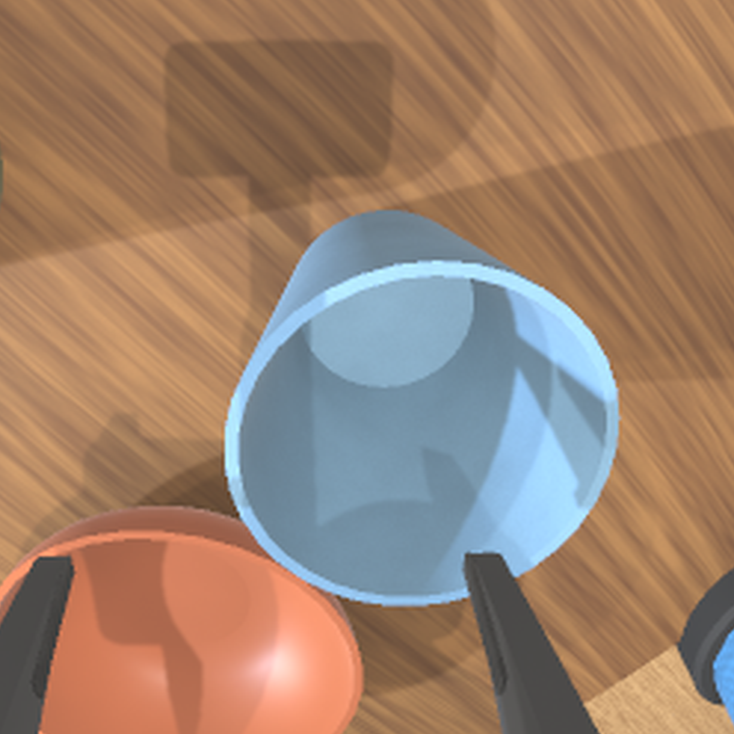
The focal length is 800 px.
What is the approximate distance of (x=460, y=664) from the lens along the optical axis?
1.076 ft

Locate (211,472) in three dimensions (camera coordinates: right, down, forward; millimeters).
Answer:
(-55, 37, 275)

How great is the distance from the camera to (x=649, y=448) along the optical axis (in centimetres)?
28.6

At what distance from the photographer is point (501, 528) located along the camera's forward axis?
0.199 meters

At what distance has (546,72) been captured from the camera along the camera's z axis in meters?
0.225

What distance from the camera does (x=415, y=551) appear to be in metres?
0.201

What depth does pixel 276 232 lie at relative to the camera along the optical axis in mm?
240

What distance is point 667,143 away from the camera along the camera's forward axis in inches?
9.31

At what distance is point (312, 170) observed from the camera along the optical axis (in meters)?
0.232
